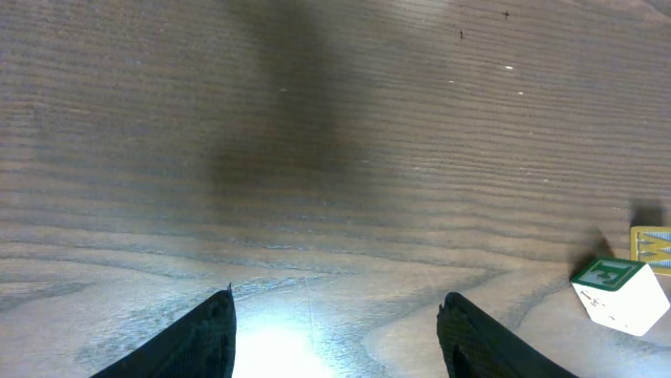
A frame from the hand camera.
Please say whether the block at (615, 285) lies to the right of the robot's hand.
Yes.
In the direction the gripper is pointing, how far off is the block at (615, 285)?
Approximately 3.1 in.
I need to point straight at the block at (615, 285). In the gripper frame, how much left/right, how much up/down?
6.3 in to the right and 2.4 in down.
